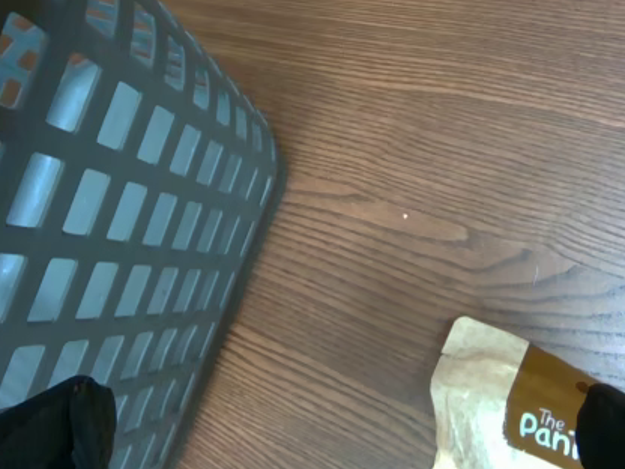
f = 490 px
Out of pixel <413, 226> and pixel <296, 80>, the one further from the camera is pixel <296, 80>.
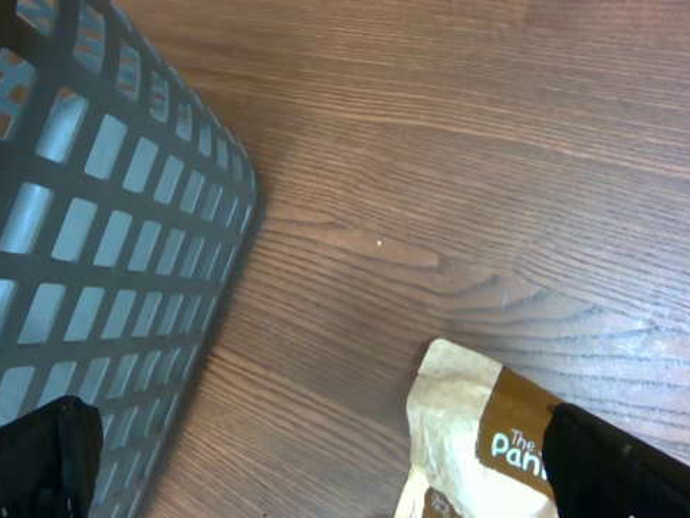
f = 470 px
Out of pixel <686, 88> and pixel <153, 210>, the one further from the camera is pixel <686, 88>.
